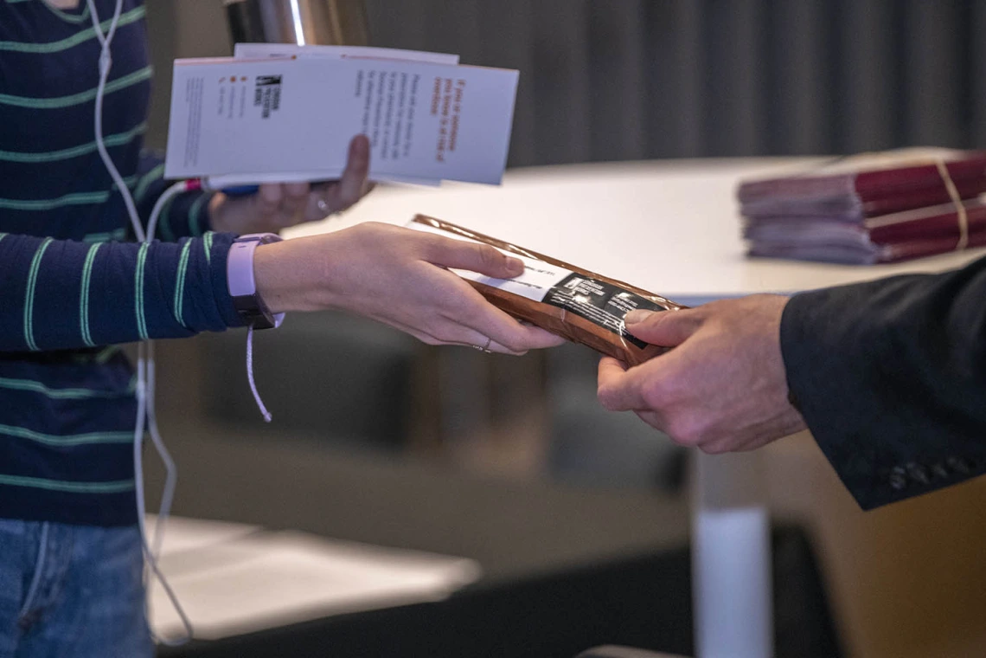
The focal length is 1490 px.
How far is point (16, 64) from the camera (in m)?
0.86
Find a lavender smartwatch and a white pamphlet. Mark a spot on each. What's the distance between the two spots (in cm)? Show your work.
Lavender smartwatch: at (247, 281), depth ~ 81.4 cm
White pamphlet: at (333, 112), depth ~ 93.6 cm
Difference in the image plane ~ 11.5 cm
Depth difference = 93.6 - 81.4 = 12.2 cm
Total distance = sqrt(difference in the image plane**2 + depth difference**2) = sqrt(11.5**2 + 12.2**2) = 16.8 cm
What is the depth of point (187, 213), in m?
1.04
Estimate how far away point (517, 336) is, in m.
0.81
